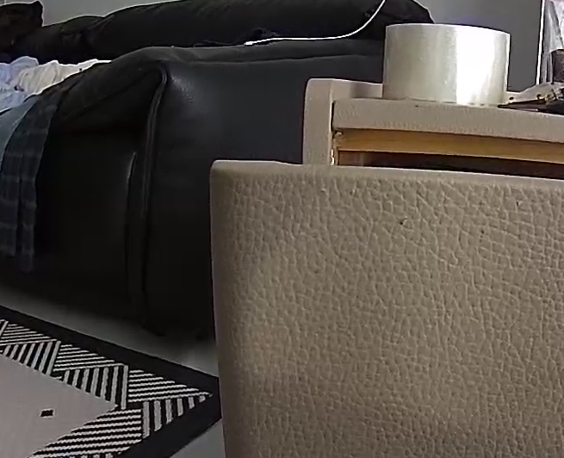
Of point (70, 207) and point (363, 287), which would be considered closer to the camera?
point (363, 287)

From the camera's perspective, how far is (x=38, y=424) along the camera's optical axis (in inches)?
33.61

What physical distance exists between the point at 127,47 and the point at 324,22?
0.769m

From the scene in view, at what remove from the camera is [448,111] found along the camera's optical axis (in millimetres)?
356

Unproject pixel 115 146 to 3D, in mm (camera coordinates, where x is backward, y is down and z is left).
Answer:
(-1039, -139, 277)

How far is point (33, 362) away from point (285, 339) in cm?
101.0

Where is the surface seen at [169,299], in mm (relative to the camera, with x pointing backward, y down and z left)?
(-1029, 109, 184)

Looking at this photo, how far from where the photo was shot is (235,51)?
1090mm

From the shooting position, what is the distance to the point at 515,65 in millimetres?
1681

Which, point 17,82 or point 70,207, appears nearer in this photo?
point 70,207

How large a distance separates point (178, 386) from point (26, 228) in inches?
18.08

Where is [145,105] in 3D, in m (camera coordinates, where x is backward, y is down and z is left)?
(-0.968, -0.191, 0.213)

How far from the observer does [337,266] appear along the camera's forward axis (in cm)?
15.9

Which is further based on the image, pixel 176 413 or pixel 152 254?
pixel 152 254

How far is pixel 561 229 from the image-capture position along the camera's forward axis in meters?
0.144

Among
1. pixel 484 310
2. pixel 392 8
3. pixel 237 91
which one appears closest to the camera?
pixel 484 310

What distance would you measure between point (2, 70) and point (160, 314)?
3.789 feet

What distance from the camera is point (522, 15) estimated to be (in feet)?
5.427

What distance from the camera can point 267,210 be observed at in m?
0.162

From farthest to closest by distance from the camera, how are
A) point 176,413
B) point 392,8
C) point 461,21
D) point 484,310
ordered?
point 461,21 → point 392,8 → point 176,413 → point 484,310

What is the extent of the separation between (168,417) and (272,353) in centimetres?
76.0

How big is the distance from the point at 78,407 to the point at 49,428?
0.065 m

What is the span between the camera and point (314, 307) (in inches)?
6.39
